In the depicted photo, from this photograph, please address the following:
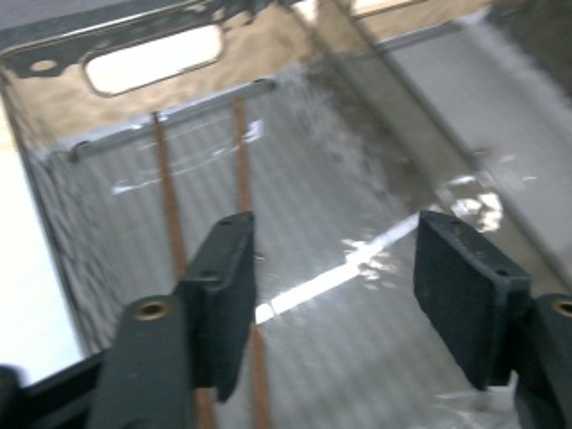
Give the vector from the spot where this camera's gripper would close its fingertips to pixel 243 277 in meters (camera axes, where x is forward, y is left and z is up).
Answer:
(-0.029, 0.024, -0.006)

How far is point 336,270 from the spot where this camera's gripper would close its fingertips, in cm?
11.8

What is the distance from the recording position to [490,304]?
0.222 feet

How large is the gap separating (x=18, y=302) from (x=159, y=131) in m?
0.133

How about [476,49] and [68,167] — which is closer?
[68,167]

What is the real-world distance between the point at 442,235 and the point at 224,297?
50mm

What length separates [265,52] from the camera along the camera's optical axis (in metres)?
0.277

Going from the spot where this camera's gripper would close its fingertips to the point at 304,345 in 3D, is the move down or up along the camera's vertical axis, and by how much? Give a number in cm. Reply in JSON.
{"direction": "down", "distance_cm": 6.3}

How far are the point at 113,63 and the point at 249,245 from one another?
194 millimetres

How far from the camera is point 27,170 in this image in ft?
0.540

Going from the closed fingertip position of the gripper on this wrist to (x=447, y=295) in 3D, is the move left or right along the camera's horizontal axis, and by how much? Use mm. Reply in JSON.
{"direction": "right", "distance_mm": 20}

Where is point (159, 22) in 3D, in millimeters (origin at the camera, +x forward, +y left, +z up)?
(223, 71, 109)

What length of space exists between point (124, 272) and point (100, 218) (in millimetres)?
39

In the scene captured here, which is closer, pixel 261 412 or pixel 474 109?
pixel 261 412

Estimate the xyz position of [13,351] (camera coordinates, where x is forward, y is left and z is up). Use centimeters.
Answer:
(20.6, 14.1, -7.1)

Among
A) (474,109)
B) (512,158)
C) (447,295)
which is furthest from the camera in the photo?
(474,109)

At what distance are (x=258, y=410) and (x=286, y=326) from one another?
4.3 centimetres

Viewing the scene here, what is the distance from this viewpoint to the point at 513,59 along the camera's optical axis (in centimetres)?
30.2

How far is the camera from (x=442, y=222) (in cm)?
9.0

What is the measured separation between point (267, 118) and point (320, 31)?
0.069m

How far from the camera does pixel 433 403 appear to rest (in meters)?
0.196

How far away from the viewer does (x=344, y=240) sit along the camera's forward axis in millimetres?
236

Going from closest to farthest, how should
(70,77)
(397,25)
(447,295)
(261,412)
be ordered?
(447,295)
(261,412)
(70,77)
(397,25)

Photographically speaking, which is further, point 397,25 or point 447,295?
point 397,25

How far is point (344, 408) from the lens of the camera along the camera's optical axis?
0.637ft

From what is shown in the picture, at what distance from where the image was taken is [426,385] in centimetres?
20.0

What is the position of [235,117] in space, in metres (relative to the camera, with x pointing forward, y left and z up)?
(0.280, 0.036, 0.070)
